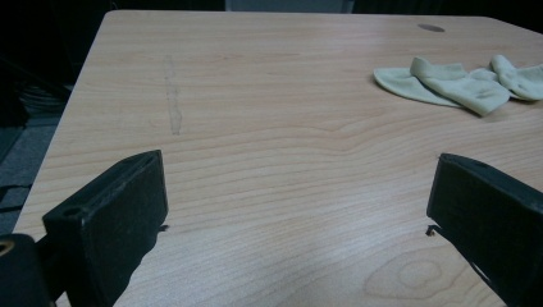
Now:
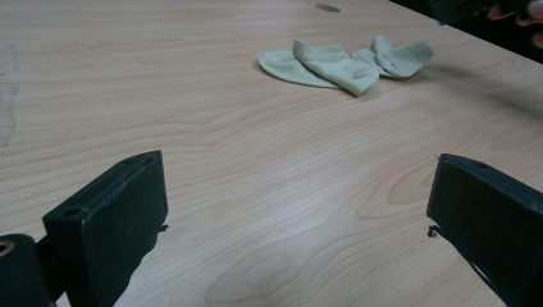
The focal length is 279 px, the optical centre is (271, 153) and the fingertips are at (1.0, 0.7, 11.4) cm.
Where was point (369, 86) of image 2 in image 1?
[497, 106]
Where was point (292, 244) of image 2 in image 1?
[440, 254]
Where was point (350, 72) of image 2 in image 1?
[473, 91]
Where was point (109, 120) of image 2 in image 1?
[251, 120]
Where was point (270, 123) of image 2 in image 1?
[395, 135]
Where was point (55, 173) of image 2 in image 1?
[218, 160]
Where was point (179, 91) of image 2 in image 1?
[305, 100]
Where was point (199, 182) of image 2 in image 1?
[338, 182]
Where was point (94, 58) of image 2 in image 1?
[229, 67]
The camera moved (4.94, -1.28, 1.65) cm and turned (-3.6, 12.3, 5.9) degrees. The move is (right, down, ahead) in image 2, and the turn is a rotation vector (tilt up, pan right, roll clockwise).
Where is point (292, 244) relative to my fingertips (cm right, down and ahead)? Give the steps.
In image 1: (440, 254)
Lens distortion: small
Corrected for the turn = (440, 254) rotated by (3.6, -12.3, -5.9) degrees = (372, 213)
Shift in x = 372 - 292 = 80 px
Pixels from centre = 372 - 271 = 101 px
Depth = (focal length * move right - pixels from centre * move ahead) / shift = (279 * 4.94 - 101 * 1.65) / 80 = (1378.26 - 166.65) / 80 = 1211.61 / 80 = 15.1 cm
Right of the camera = (x - centre x) * depth / focal length = (292 - 271) * 15.1 / 279 = 1.1 cm
Down from the camera = (y - centre y) * depth / focal length = (244 - 153) * 15.1 / 279 = 4.9 cm
From the fingertips = (right, down, depth) - fingertips = (1.1, 4.9, 15.1) - (1.0, 0.7, 11.4) = (0.1, 4.2, 3.7) cm
Would the fingertips close on that exact spot? no
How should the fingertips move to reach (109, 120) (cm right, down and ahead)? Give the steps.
In image 1: (251, 120)
Lens distortion: small
Corrected for the turn = (251, 120) rotated by (3.6, -12.3, -5.9) degrees = (184, 106)
Shift in x = 184 - 109 = 75 px
Pixels from centre = 184 - 271 = -87 px
Depth = (focal length * move right - pixels from centre * move ahead) / shift = (279 * 4.94 - (-87) * 1.65) / 75 = (1378.26 - (-143.55)) / 75 = 1521.81 / 75 = 20.3 cm
Right of the camera = (x - centre x) * depth / focal length = (109 - 271) * 20.3 / 279 = -11.8 cm
Down from the camera = (y - centre y) * depth / focal length = (120 - 153) * 20.3 / 279 = -2.4 cm
From the fingertips = (right, down, depth) - fingertips = (-11.8, -2.4, 20.3) - (1.0, 0.7, 11.4) = (-12.8, -3.1, 8.9) cm
Would the fingertips close on that exact spot? no
